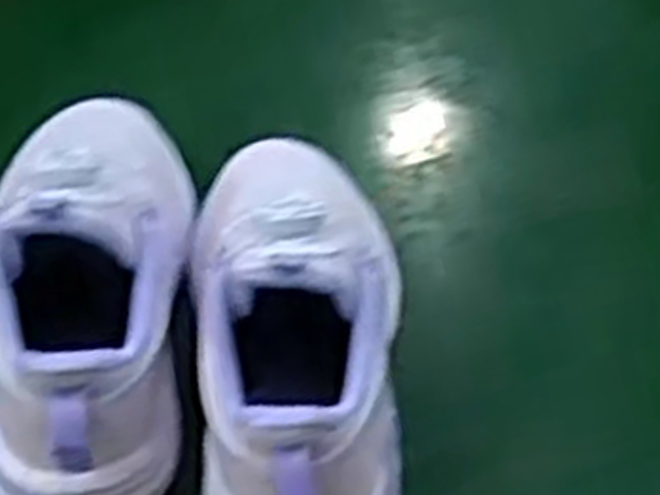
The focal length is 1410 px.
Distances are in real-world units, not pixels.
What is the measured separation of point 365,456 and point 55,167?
0.16 m

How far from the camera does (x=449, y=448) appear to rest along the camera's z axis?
600 mm

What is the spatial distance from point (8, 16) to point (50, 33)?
0.094 ft

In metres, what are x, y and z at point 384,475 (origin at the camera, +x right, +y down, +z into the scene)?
(0.021, 0.088, 0.543)

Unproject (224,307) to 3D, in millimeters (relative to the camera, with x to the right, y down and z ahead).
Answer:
(-39, 22, 532)

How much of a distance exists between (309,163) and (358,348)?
0.478ft

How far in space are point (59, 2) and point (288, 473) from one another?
0.56 meters

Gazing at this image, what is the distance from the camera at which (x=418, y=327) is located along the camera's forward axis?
0.65 m

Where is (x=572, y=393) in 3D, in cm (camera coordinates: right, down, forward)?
(11.0, 6.6, 63.0)

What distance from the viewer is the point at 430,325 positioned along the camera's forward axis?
0.65 meters

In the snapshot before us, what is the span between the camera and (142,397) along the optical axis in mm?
546

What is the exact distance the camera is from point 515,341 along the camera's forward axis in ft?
2.13

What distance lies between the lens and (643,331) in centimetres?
65.4

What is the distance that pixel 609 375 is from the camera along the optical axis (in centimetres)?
63.9

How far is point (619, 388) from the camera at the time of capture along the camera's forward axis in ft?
2.09

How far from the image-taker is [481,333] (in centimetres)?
64.9

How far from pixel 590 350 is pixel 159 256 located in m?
0.21
